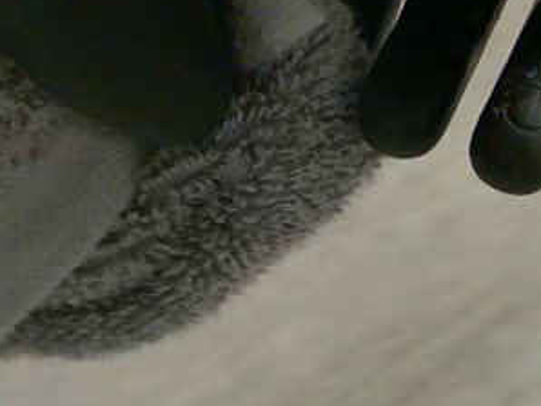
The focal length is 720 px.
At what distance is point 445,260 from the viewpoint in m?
0.657

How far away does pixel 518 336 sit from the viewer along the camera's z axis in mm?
612

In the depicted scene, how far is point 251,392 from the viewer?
659mm

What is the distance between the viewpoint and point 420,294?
0.650 metres

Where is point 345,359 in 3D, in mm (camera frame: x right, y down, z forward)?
(68, 140, 646)

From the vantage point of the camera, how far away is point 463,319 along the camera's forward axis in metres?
0.630

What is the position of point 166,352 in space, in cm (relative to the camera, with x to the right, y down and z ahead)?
(-9.9, 14.3, 69.6)

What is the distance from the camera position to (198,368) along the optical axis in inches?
26.84

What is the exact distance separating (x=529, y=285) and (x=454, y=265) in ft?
0.220

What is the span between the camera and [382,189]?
0.702m

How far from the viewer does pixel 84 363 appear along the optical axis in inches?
28.17

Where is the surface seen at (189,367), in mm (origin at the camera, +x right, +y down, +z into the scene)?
(-75, 154, 685)

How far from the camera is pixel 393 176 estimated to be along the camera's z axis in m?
0.704
